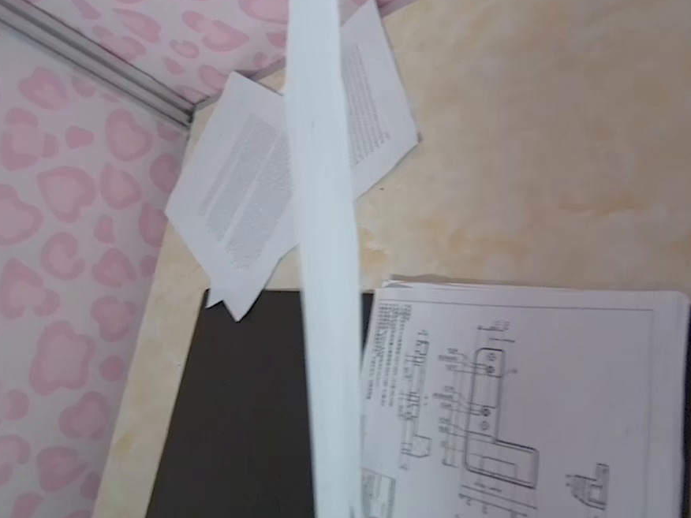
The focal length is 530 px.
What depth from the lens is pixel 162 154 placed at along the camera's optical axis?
2.720 ft

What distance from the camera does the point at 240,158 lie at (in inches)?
25.39

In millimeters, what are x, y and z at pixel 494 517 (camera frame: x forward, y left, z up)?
(312, -88, -142)

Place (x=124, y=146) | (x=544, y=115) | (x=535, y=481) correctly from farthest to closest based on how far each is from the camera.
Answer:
(x=124, y=146), (x=544, y=115), (x=535, y=481)

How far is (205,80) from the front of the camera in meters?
0.770

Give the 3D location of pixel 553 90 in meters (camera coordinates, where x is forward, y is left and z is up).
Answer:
(0.372, -0.148, 0.112)

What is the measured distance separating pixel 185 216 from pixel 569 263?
20.17 inches

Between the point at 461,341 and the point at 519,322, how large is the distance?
0.043 m

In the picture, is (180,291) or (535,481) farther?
(180,291)

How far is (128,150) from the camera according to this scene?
79.2cm

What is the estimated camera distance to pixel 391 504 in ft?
1.182

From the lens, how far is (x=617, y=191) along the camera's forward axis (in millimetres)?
321

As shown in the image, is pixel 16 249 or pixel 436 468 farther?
pixel 16 249

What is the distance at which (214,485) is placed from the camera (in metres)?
0.499

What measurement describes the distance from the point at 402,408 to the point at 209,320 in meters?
0.286

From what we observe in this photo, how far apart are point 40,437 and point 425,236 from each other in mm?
581

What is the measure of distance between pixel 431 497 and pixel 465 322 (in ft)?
0.355

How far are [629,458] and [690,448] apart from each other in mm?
29

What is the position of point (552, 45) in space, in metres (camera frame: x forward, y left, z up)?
(0.383, -0.152, 0.147)

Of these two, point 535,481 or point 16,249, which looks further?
point 16,249

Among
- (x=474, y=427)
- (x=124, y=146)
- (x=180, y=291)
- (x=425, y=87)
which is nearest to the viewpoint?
(x=474, y=427)

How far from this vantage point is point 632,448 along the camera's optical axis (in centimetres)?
27.5

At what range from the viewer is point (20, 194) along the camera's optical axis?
69.0 cm
